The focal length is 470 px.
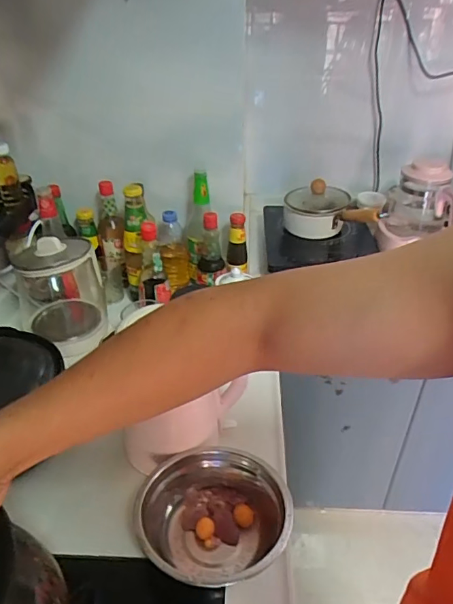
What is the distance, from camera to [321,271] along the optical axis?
1.201ft

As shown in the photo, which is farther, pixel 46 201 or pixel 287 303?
pixel 46 201

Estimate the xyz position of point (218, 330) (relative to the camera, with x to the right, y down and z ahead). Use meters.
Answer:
(-0.006, 0.023, 0.369)

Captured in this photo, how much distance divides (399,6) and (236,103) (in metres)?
0.606

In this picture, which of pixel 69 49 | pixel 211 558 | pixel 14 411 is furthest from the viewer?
pixel 69 49

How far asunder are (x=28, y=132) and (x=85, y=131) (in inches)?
4.95

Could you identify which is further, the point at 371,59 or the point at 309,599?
the point at 371,59

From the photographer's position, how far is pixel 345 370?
1.153 feet

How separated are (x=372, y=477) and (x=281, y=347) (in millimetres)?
1130

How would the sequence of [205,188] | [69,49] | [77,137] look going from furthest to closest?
[77,137]
[205,188]
[69,49]

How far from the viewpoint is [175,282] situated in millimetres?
1126

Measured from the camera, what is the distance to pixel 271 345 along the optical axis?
368mm

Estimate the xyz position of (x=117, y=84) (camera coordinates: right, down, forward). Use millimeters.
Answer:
(-225, -448, 956)

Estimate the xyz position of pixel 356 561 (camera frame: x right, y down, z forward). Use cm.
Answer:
(38.3, 76.3, 136.8)

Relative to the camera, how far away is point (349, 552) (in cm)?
139.5

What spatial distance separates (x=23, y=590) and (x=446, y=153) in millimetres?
1732

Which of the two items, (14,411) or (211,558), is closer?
(14,411)

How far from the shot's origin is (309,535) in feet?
4.774

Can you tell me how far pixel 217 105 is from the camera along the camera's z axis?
114.0cm

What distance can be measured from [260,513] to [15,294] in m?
0.683

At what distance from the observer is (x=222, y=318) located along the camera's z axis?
14.49 inches

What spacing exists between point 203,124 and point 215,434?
2.633 ft

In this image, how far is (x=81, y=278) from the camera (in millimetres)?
890
